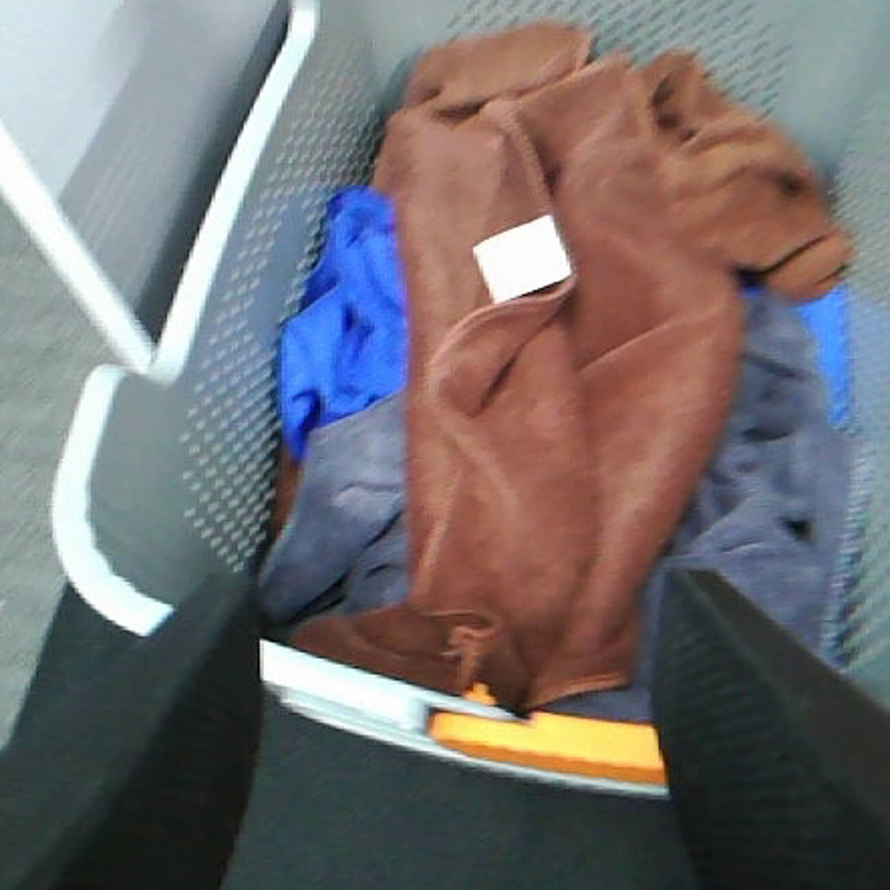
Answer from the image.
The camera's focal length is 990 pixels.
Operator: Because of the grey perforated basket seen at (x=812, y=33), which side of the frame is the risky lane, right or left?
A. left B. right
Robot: B
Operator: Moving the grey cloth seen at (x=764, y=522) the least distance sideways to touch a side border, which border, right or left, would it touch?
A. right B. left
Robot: A
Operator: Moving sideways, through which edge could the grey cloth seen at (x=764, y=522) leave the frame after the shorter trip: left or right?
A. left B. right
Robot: B
